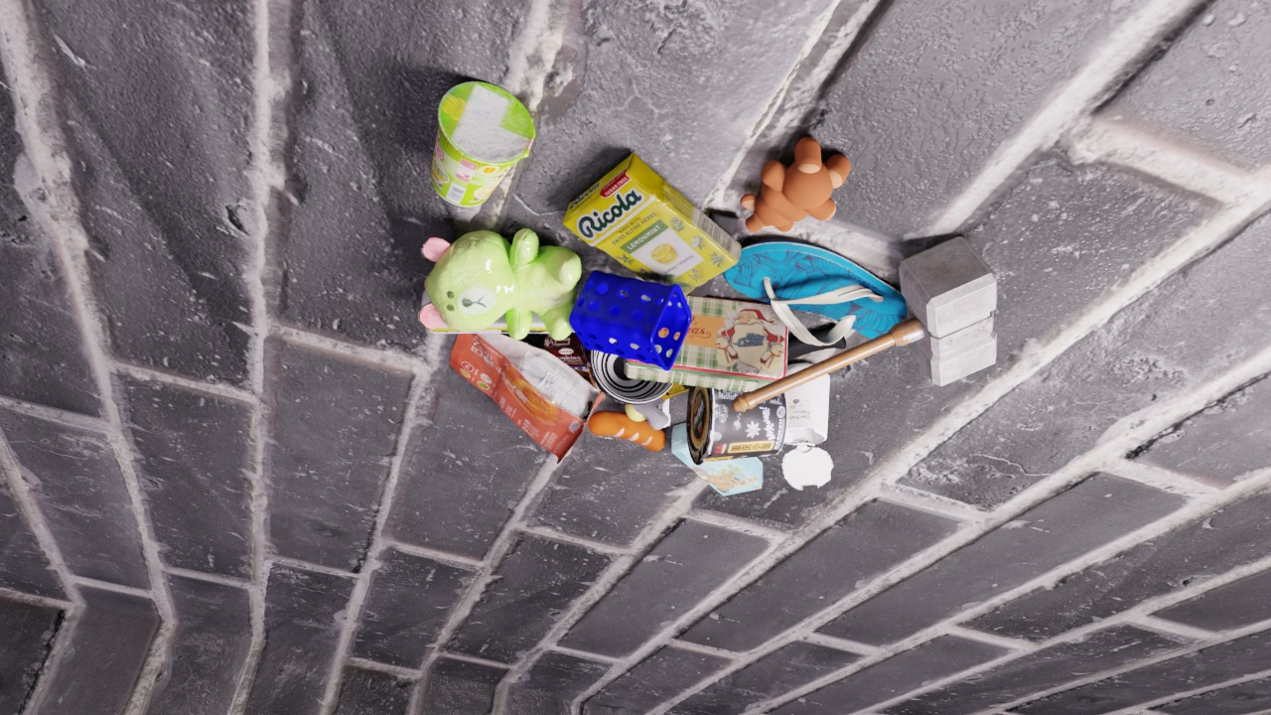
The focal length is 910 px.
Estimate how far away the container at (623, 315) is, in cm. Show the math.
Edges: (574, 303), (687, 332)
True span ≈ 14.1 cm
Span in the image = √((687 − 574)² + (332 − 303)²) = 117 px
Distance = focal length × true span / span in the image = 910 × 14.1 / 117 = 109.7 cm
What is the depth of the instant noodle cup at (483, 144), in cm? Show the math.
Edges: (477, 81), (477, 207)
True span ≈ 13.1 cm
Span in the image = 207 − 81 = 126 px
Distance = focal length × true span / span in the image = 910 × 13.1 / 126 = 94.6 cm
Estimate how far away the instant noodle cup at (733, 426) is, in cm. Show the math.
Edges: (685, 423), (786, 423)
True span ≈ 13.6 cm
Span in the image = 786 − 685 = 101 px
Distance = focal length × true span / span in the image = 910 × 13.6 / 101 = 122.5 cm
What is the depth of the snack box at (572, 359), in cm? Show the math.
Edges: (543, 342), (594, 380)
True span ≈ 9.2 cm
Span in the image = √((594 − 543)² + (380 − 342)²) = 64 px
Distance = focal length × true span / span in the image = 910 × 9.2 / 64 = 130.8 cm
